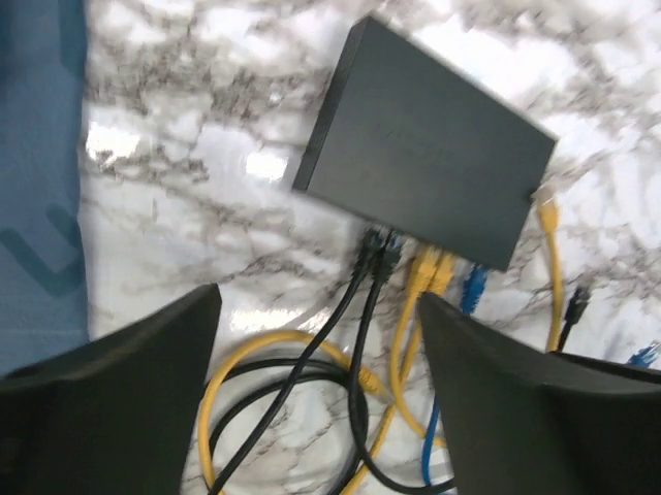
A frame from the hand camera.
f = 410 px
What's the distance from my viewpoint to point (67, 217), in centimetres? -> 17.8 cm.
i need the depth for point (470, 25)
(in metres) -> 0.259 m.
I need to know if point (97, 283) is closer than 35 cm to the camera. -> Yes.
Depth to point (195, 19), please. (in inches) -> 7.8 in.
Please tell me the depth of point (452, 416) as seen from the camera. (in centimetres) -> 10.5 cm.
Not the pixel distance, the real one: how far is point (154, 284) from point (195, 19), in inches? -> 5.3 in.
